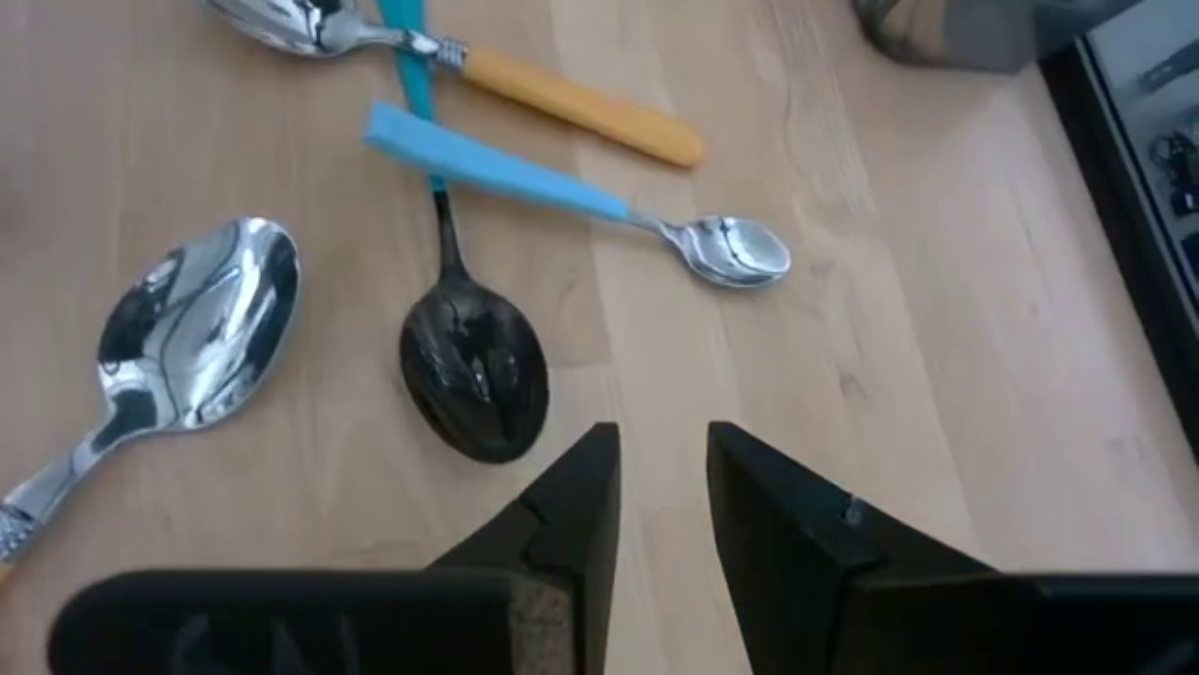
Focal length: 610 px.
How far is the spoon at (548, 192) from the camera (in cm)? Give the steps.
Real size ~ 15.3 cm
Edges: (366, 134), (787, 269)
Size in pixels = sqrt((787 - 366)**2 + (269 - 134)**2) = 442 px
Distance from the camera = focal length * real size / size in pixels = 610 * 15.3 / 442 = 21.1 cm
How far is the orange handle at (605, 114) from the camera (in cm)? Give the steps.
Real size ~ 9.5 cm
Edges: (467, 59), (704, 154)
Size in pixels = sqrt((704 - 467)**2 + (154 - 59)**2) = 255 px
Distance from the camera = focal length * real size / size in pixels = 610 * 9.5 / 255 = 22.7 cm
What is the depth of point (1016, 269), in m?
0.295
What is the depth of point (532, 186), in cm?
20.0
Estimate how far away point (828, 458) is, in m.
0.226
